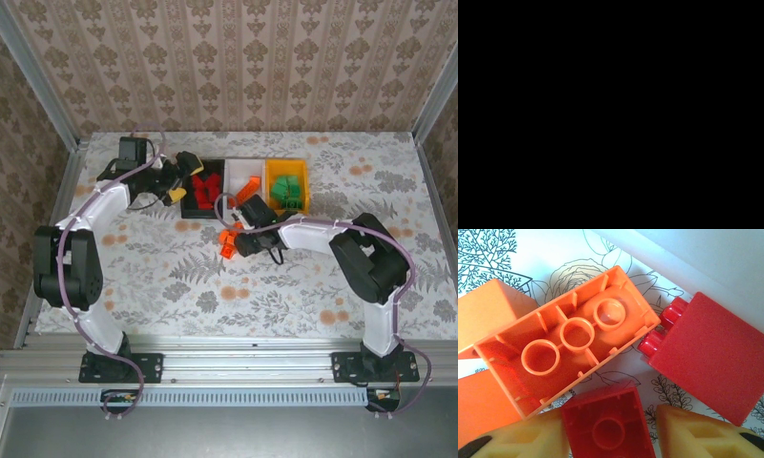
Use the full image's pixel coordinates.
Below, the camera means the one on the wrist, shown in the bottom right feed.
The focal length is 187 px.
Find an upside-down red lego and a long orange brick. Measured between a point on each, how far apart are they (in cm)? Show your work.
Upside-down red lego: pixel (608, 424), depth ≈ 7.8 cm
Long orange brick: pixel (568, 338), depth ≈ 7.7 cm
Difference in the image plane ≈ 4.0 cm
Depth difference = 7.8 - 7.7 = 0.1 cm
Total distance = √(difference in the image plane² + depth difference²) = √(4.0² + 0.1²) = 4.0 cm
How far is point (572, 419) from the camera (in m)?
0.076
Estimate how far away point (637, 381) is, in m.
0.096
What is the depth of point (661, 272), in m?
0.072
